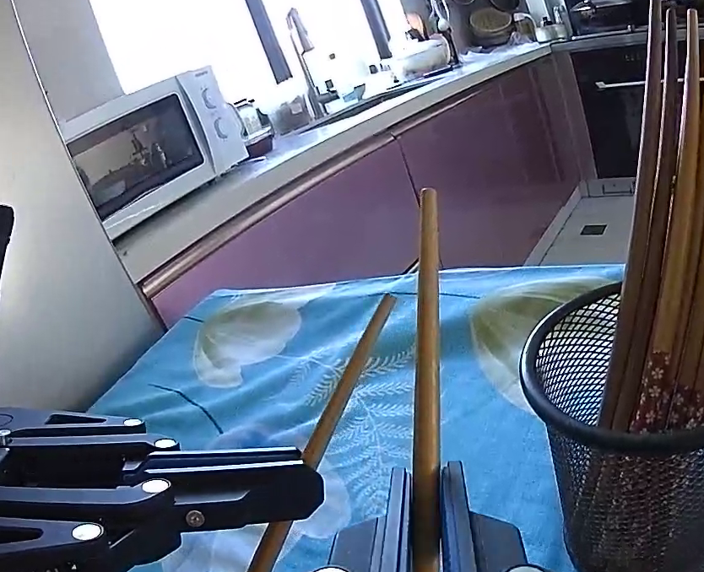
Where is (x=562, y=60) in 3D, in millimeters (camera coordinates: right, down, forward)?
(915, -1064, 2067)

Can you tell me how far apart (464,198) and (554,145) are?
3.205 feet

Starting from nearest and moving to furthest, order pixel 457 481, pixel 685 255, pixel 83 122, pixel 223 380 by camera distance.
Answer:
pixel 457 481 < pixel 685 255 < pixel 223 380 < pixel 83 122

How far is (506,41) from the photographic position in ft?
7.96

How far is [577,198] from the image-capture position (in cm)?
230.4

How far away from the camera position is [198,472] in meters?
0.13

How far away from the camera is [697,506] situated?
0.12 metres

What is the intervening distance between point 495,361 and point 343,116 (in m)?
1.38

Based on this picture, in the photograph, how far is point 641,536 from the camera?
131 mm

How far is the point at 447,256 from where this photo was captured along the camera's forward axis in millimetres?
1367

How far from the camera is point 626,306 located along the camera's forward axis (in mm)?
164

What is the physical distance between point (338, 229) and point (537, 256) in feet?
3.75

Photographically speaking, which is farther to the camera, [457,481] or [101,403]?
[101,403]

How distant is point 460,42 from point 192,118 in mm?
1879

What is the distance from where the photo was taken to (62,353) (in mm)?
538

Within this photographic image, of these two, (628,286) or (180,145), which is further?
(180,145)

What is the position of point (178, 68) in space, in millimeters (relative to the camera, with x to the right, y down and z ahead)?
(-574, -713, 1516)

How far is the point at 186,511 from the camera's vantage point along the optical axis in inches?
4.76

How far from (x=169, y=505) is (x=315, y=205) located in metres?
0.90

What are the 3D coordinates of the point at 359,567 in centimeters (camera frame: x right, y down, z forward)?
(0.0, 4.7, 7.9)

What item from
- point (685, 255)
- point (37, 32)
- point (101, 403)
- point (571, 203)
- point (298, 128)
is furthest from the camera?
point (571, 203)

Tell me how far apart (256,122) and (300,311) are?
3.906 feet

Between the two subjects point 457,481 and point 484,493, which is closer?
point 457,481
